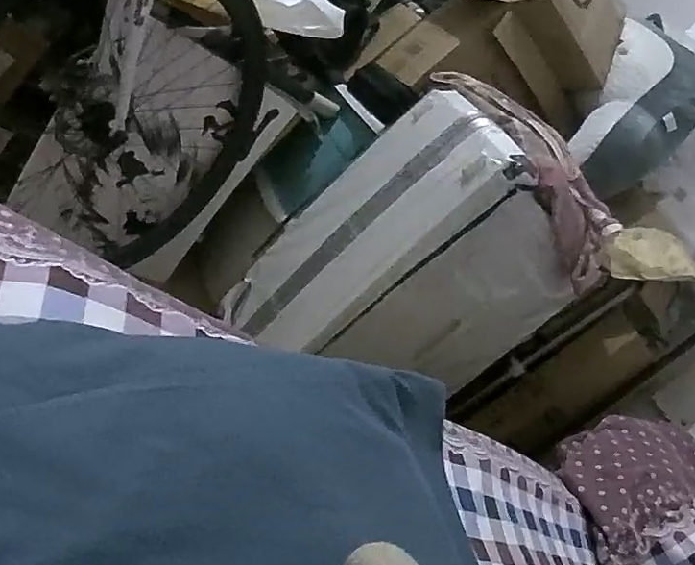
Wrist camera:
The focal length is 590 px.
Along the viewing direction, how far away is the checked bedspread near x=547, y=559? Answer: Roughly 55.5 cm.
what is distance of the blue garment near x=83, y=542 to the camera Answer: Roughly 16.1 cm.
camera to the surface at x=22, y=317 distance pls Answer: Roughly 25.0 cm.
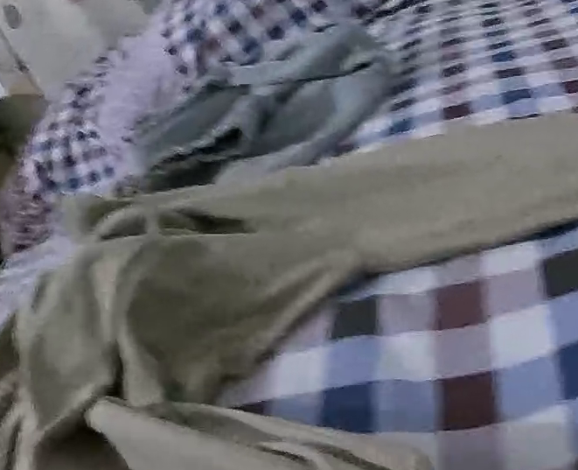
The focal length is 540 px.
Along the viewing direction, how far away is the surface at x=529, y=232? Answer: Roughly 23.6 cm.
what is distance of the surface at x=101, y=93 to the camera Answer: Roughly 107.3 cm.
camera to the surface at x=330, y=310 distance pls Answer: Roughly 25.5 cm.
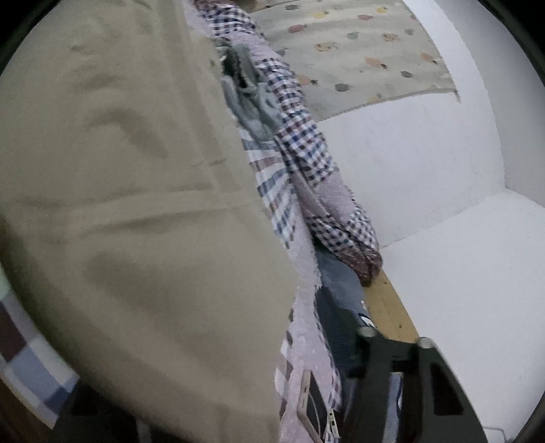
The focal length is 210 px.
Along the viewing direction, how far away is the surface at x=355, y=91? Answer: Roughly 107.8 cm.
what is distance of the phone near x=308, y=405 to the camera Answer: Roughly 19.5 cm.
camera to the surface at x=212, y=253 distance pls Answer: Roughly 13.7 cm.
